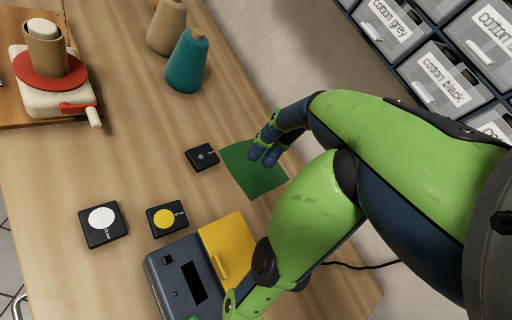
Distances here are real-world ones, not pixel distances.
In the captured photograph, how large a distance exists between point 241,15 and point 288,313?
32.74 inches

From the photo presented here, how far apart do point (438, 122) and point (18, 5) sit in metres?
0.794

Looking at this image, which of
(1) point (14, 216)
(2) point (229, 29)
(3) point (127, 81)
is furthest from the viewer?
(2) point (229, 29)

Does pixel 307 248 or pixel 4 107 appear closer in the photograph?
pixel 307 248

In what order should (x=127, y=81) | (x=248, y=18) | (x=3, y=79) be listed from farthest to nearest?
1. (x=248, y=18)
2. (x=127, y=81)
3. (x=3, y=79)

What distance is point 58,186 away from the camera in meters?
0.387

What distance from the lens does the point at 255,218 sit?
534mm

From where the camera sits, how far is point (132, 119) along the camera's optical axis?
50.9 cm

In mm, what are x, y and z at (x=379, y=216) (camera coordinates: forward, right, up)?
(63, 33, -15)

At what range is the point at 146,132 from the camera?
510 mm

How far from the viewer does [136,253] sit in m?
0.393

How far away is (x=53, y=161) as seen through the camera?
401 millimetres

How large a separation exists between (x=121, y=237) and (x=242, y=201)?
0.246m

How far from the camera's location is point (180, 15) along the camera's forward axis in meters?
0.570

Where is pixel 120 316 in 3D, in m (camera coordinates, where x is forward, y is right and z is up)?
(0.346, -0.200, -0.231)

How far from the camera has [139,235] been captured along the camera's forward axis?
0.408 meters

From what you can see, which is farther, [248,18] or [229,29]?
[229,29]

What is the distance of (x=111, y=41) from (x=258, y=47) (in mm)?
402

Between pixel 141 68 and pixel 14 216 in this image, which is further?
pixel 141 68

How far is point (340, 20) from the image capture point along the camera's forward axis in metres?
0.531

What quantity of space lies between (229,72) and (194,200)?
449 millimetres

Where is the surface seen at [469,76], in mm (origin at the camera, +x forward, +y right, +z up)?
(301, 273, 107)

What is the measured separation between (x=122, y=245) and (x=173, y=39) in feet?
1.648
